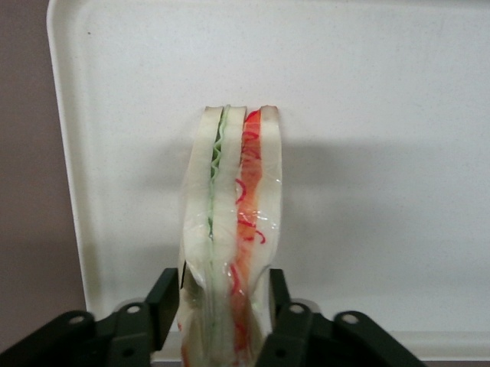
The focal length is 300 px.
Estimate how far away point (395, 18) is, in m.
0.179
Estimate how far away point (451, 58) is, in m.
0.186
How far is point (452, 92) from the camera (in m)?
0.192
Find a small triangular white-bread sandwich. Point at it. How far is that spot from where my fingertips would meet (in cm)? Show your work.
Where the fingertips would meet: pixel (225, 282), depth ≈ 16.3 cm
Small triangular white-bread sandwich: pixel (230, 230), depth ≈ 14.3 cm
Ahead = object depth − fingertip depth = 14.3 − 16.3 = -2.0 cm
Right of the fingertips ≈ 0.4 cm
Down from the fingertips ≈ -3.2 cm
Distance = √(ahead² + right² + down²) = √((-2.0)² + 0.4² + (-3.2)²) = 3.8 cm
